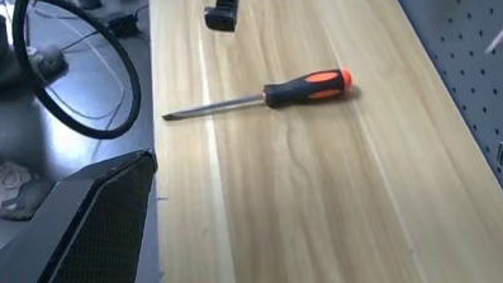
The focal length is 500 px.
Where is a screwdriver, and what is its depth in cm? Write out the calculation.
Location: (331, 83)
Opposite edges: (162, 117), (351, 79)
Apparent size = √((351 - 162)² + (117 - 79)²) = 193 px
Actual size ≈ 18.0 cm
Distance = focal length × actual size / apparent size = 500 × 18.0 / 193 = 46.6 cm
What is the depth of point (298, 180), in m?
0.42
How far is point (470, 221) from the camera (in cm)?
40.2
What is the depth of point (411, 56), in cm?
52.7
